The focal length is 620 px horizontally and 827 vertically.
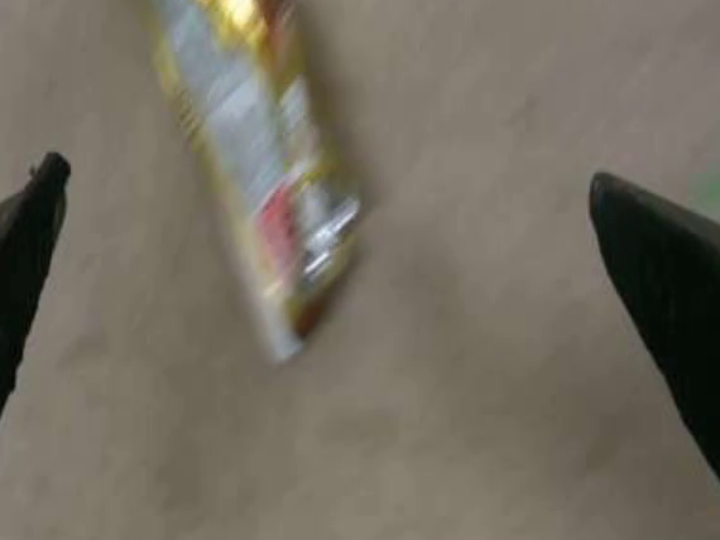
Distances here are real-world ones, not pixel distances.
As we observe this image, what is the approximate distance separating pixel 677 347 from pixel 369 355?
0.131 m

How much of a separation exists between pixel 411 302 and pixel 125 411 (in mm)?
118

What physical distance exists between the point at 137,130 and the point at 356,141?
0.317ft

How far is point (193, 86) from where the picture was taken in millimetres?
252

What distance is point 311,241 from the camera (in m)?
0.236

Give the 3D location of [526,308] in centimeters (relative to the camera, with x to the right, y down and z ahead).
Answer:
(5.6, 0.9, 22.1)

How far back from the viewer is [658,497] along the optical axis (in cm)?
20.9

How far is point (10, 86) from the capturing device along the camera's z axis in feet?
0.883

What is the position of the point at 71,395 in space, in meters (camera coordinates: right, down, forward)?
(-0.120, 0.039, 0.246)

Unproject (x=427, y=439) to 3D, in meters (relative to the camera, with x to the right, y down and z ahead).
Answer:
(0.022, 0.044, 0.222)

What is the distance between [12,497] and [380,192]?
179 millimetres

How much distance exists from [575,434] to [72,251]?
0.664 ft

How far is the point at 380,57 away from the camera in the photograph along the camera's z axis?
0.785 ft

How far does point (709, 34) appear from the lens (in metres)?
0.220

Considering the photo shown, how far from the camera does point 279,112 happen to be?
243mm

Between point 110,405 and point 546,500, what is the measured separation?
0.538 feet

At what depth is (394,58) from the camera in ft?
0.781

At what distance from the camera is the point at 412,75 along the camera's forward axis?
0.236 meters
